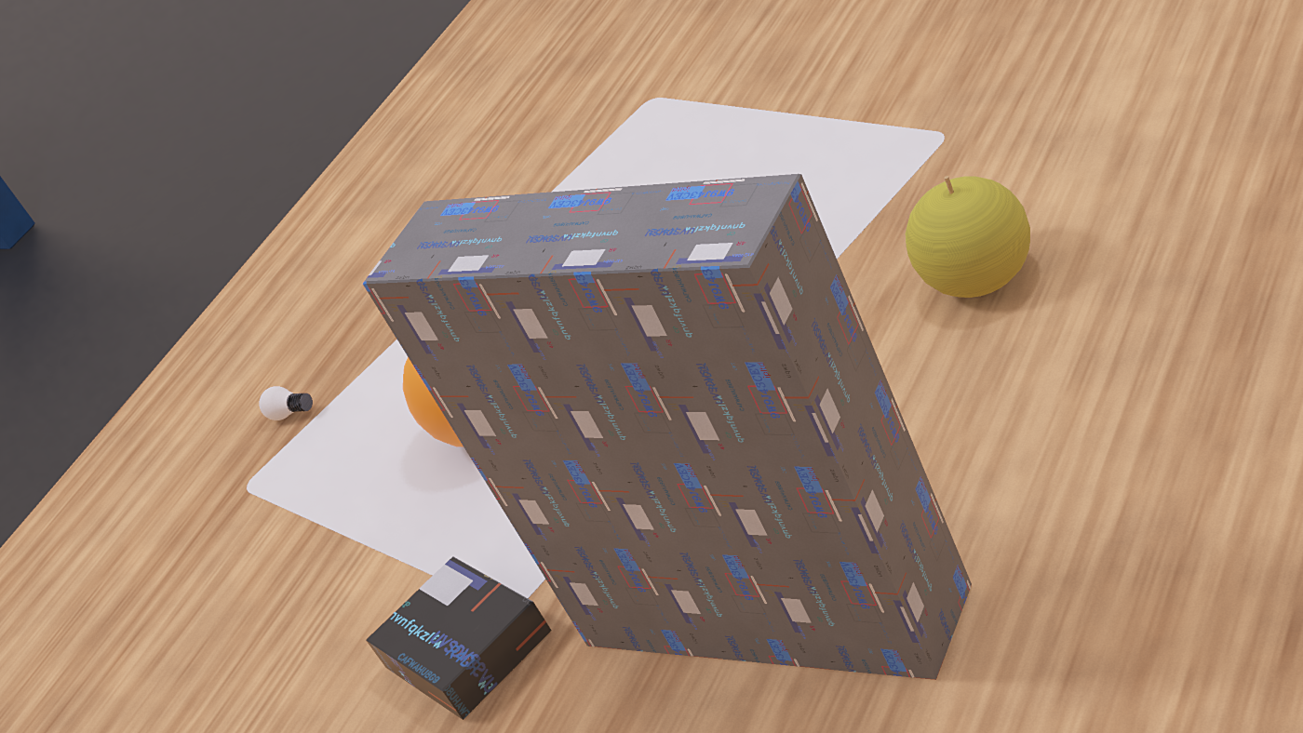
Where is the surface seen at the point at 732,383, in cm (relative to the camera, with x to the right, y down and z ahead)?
(3.2, 0.7, 69.3)

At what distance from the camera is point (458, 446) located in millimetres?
1024

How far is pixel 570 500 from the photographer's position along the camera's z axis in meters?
0.795

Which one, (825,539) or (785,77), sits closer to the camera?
(825,539)

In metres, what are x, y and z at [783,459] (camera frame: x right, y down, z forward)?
(0.053, 0.037, 0.713)

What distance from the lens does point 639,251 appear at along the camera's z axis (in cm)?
67.8

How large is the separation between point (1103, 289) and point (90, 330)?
2534 millimetres

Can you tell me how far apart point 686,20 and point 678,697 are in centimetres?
67.1

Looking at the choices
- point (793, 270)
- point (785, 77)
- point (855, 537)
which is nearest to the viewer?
point (793, 270)

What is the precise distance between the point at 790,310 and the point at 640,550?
6.97 inches

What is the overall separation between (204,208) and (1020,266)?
8.610 ft

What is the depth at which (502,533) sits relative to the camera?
38.32 inches

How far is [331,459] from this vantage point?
43.02 inches

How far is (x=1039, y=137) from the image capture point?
105.9cm

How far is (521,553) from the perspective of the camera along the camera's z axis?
0.954m

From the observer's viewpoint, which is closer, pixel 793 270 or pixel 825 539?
pixel 793 270

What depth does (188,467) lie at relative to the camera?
1.151m
